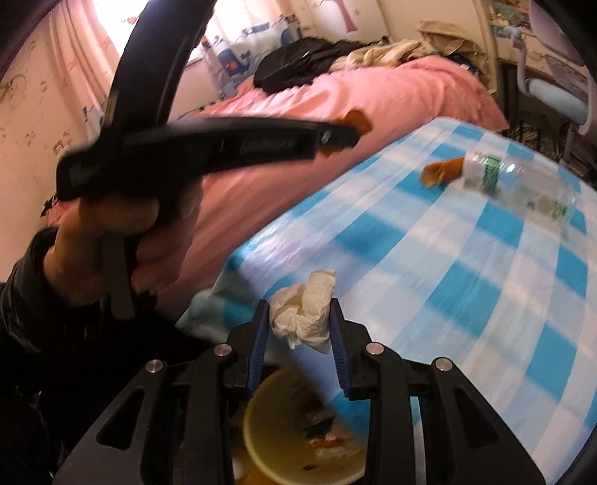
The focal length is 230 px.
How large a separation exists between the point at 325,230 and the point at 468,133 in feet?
1.12

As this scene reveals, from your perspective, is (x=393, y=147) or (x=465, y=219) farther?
(x=393, y=147)

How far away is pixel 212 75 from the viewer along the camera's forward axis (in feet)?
3.34

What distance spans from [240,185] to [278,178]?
51 millimetres

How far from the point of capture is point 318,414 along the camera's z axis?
0.41m

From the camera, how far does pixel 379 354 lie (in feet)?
0.24

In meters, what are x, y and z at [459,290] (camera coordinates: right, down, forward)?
(0.131, 0.032, 0.152)

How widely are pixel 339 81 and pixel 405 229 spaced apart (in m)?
0.60

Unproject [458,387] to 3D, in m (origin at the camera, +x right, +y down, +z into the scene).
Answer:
(0.053, 0.045, 0.053)

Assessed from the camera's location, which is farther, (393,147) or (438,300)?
(393,147)

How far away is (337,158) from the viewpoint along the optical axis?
0.31 meters

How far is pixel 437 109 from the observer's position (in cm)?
37.0

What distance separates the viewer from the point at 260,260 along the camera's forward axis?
0.777ft

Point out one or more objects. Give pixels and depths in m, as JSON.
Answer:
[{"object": "crumpled white tissue", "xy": [304, 310], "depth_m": 0.119}, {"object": "yellow trash bin", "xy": [269, 440], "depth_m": 0.288}, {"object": "peel strip", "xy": [442, 170], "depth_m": 0.222}]

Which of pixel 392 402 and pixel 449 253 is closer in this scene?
pixel 392 402

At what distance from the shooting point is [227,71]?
101.7 centimetres

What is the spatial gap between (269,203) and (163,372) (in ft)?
0.84

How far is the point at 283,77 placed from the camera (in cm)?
78.9
